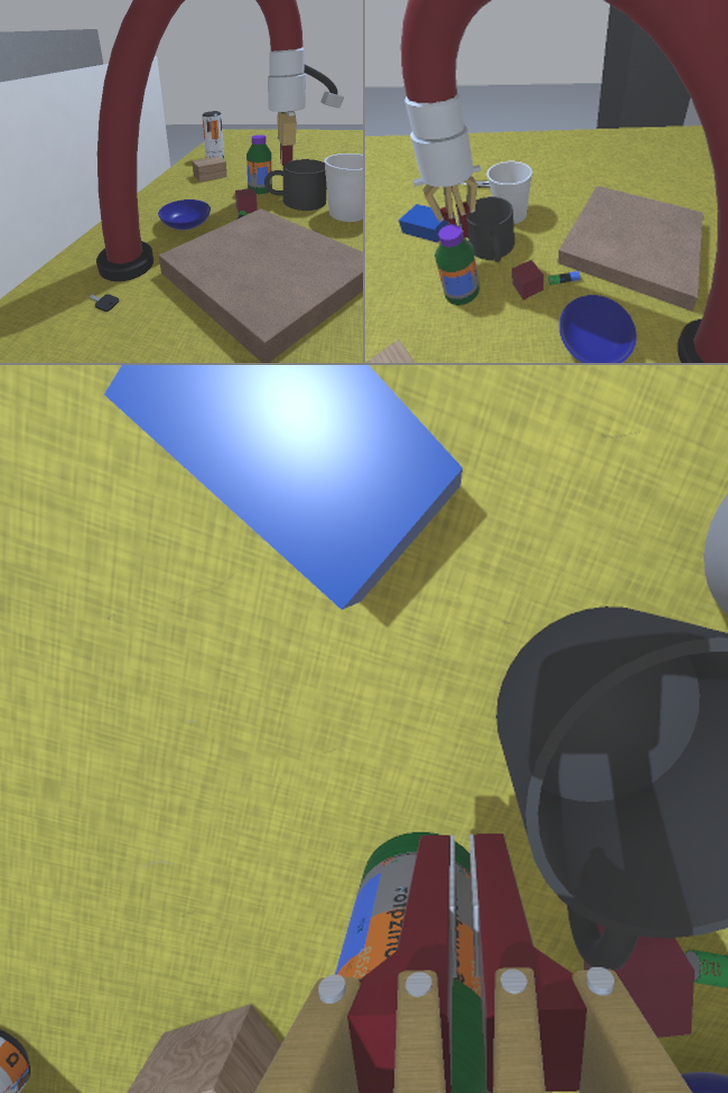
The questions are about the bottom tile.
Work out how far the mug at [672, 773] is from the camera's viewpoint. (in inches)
The camera is 6.4 in from the mug at [672, 773].

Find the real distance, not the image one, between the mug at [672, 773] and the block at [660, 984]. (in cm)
~8.5 cm

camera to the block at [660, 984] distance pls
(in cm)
Approximately 16.5 cm.

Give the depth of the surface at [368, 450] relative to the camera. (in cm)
The camera is 12.7 cm from the surface at [368, 450].

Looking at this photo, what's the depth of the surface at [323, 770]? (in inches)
It's roughly 7.8 in from the lens.

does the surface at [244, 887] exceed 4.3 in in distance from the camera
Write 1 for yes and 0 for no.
1

